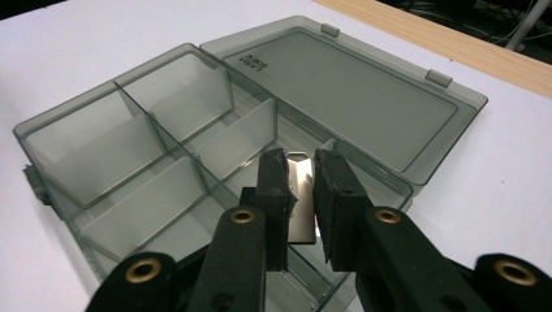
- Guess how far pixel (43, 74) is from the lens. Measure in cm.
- Approximately 26.7 cm.
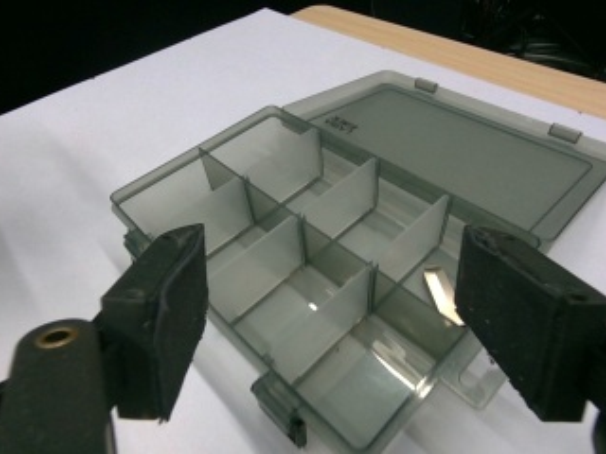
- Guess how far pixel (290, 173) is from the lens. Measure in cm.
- Approximately 27.1 cm.
